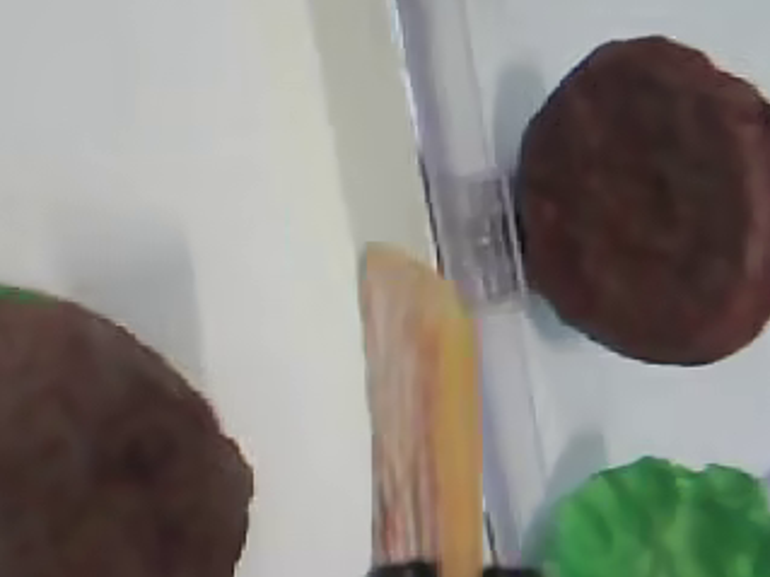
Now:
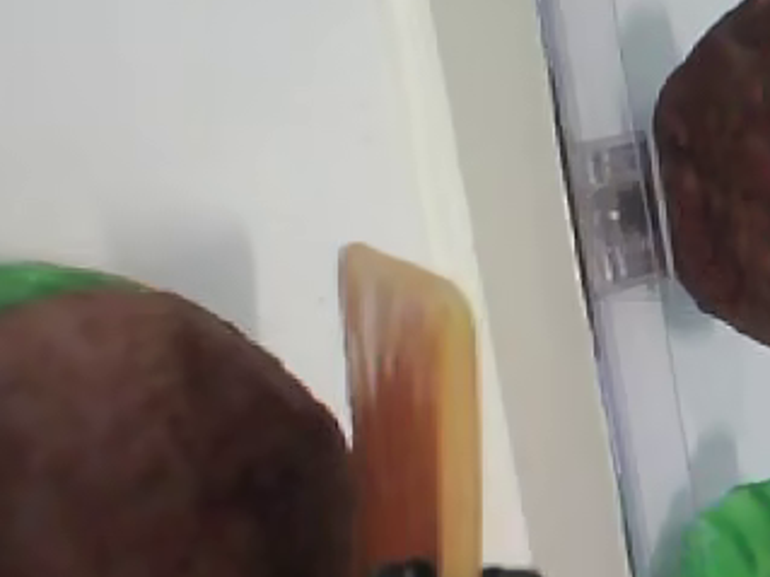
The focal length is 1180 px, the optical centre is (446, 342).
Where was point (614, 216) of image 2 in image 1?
[485, 241]
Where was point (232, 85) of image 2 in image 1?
[140, 133]
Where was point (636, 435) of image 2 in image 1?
[505, 428]
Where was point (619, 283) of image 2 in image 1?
[491, 299]
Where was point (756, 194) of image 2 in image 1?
[596, 222]
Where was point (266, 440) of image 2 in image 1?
[147, 420]
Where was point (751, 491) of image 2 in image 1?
[605, 477]
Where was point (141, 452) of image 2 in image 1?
[41, 427]
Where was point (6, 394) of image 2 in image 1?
out of view
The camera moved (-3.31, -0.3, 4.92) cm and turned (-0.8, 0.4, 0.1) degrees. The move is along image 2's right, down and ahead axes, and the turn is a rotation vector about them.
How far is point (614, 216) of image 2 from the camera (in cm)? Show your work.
Same point in image 1: (485, 241)
Lens distortion: small
Without the rotation = (485, 241) rotated by (0.8, -0.4, -0.1) degrees = (477, 224)
Disparity in x = 477 − 614 = -137 px
Pixels from centre = 477 − 446 = 31 px
Depth = (focal length × move right − pixels from centre × move ahead) ÷ disparity = (1180 × (-3.31) − 31 × 4.92) ÷ (-137) = (-3905.8 − 152.52) ÷ (-137) = -4058.32 ÷ (-137) = 29.6 cm
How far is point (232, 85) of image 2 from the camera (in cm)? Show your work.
Same point in image 1: (140, 133)
Lens distortion: small
Without the rotation = (140, 133) rotated by (0.8, -0.4, -0.1) degrees = (130, 116)
Disparity in x = 130 − 232 = -102 px
Pixels from centre = 130 − 446 = -316 px
Depth = (focal length × move right − pixels from centre × move ahead) ÷ disparity = (1180 × (-3.31) − (-316) × 4.92) ÷ (-102) = (-3905.8 − (-1554.72)) ÷ (-102) = -2351.08 ÷ (-102) = 23.0 cm
